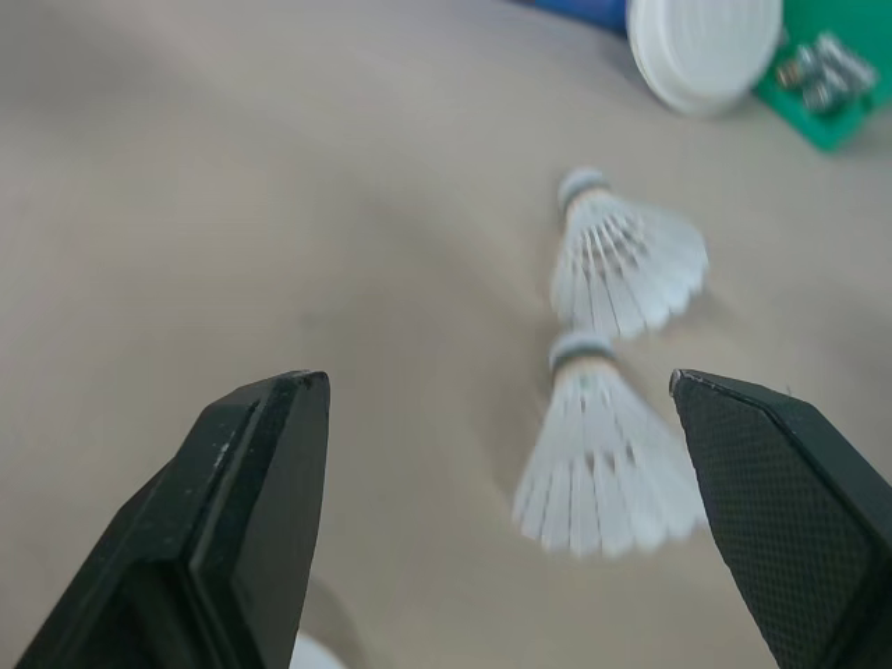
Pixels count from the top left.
Prompt: Moving the white lid toward the white shuttlecock: up or down, as seen in the picture?
[a] up [b] down
Response: b

Prompt: Given a 3 centimetres finger opening, is the white shuttlecock narrow enough?
[a] No [b] Yes
Response: a

Prompt: Tell me which way the white lid should move sideways to be centred in the frame.
[a] left [b] right
Response: a

Prompt: Tell me: right or left, which way does the white shuttlecock have to move to be centred across the width of the photo?
[a] left [b] right
Response: a

